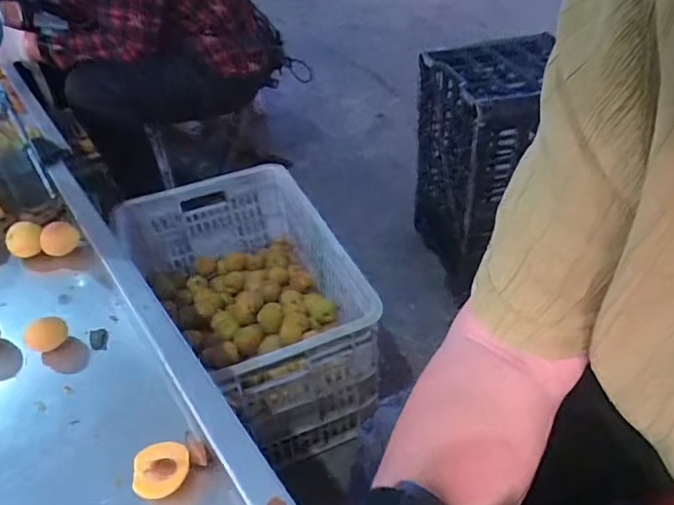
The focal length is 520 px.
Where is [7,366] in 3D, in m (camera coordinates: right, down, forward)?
(-0.353, 0.122, 0.556)

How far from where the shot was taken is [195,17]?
1186 millimetres

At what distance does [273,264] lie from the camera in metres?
1.125

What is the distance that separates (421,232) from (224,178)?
52.3cm

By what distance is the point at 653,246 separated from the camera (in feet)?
0.715

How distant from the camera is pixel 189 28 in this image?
1.167 meters

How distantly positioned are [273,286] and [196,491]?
65.1cm

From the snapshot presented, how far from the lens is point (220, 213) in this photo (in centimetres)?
115.1

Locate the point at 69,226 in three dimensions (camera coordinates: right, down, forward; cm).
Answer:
(-36.4, -3.6, 70.8)

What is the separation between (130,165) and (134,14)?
374mm

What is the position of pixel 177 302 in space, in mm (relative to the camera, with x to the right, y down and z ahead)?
(-334, 104, 1086)

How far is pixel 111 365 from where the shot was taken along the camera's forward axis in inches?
20.97

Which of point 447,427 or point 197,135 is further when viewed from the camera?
point 197,135

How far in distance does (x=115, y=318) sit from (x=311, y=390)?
0.324m

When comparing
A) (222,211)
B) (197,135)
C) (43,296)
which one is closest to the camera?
(43,296)

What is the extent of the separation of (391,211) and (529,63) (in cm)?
55.4

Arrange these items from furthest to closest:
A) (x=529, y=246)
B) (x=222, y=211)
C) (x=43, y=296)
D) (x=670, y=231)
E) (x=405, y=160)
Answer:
(x=405, y=160) → (x=222, y=211) → (x=43, y=296) → (x=529, y=246) → (x=670, y=231)

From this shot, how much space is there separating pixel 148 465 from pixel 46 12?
1340mm

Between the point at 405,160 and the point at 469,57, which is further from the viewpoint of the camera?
the point at 405,160

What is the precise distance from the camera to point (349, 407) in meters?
0.851

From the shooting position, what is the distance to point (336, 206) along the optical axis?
4.976 feet

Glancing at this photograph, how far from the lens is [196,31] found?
1.185 metres
